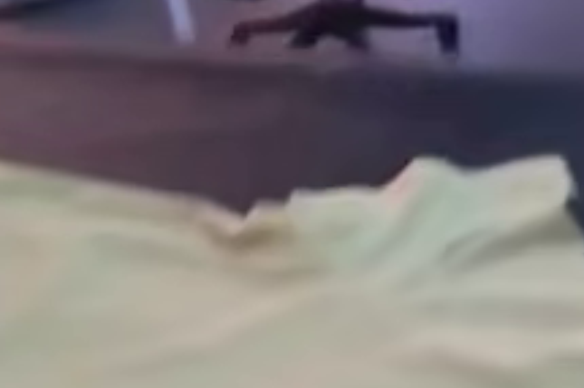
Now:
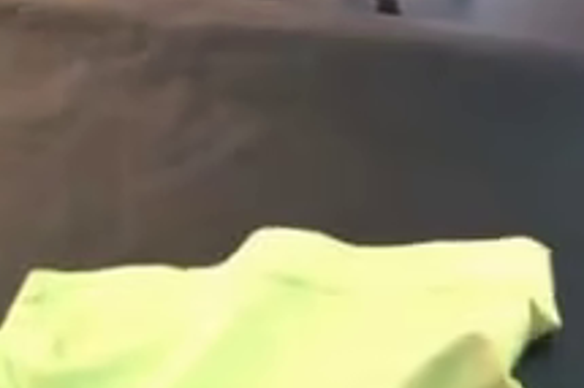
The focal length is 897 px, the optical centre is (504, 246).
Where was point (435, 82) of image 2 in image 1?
[497, 93]
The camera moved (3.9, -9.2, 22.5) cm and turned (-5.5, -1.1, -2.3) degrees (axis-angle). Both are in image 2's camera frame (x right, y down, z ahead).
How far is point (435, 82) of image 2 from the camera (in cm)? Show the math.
Match in image 1: (497, 93)
Lens distortion: small
With the camera's turn undone = (497, 93) rotated by (5.5, 1.1, 2.3) degrees = (522, 3)
Shift in x = 522 - 435 = 87 px
Pixels from centre = 522 - 504 = 18 px
Depth = (focal length * move right - pixels from centre * move ahead) / shift = (897 * 3.9 - 18 * 22.5) / 87 = (3498.3 - 405) / 87 = 3093.3 / 87 = 35.6 cm
